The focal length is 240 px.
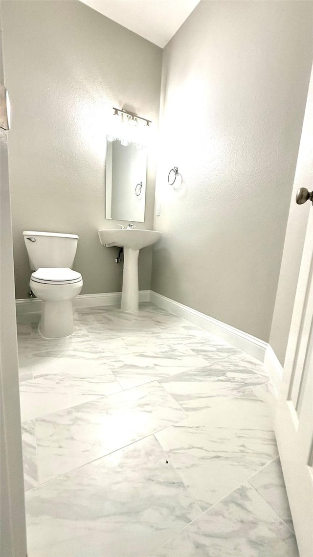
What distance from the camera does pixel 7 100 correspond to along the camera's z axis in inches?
14.7

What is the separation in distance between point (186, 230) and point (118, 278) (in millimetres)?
872

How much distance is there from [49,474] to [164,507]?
1.16 feet

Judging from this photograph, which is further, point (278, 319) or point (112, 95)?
point (112, 95)

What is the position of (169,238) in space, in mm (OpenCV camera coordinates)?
(131, -389, 2377)

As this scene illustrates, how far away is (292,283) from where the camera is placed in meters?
1.15

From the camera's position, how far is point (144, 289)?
2.72 metres

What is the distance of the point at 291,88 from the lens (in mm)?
1272

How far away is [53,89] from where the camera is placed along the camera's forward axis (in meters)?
1.96

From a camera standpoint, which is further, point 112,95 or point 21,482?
point 112,95

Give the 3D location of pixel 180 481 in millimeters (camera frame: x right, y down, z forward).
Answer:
(73, 612, 733)

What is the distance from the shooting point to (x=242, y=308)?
64.1 inches

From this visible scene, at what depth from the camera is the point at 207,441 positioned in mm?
884

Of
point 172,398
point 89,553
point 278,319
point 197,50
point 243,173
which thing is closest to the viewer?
point 89,553

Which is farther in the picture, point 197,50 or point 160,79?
point 160,79

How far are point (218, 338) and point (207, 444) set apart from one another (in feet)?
3.24

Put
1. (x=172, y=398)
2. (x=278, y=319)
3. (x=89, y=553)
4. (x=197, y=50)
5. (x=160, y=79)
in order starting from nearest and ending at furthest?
(x=89, y=553) → (x=172, y=398) → (x=278, y=319) → (x=197, y=50) → (x=160, y=79)

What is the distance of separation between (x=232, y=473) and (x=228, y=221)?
1.42m

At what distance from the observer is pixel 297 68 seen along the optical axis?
124 cm

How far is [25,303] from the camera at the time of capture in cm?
209

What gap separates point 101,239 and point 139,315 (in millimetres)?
791

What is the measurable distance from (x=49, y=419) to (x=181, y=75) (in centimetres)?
271

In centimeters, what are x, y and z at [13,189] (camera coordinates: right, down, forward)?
(-112, -70, 191)
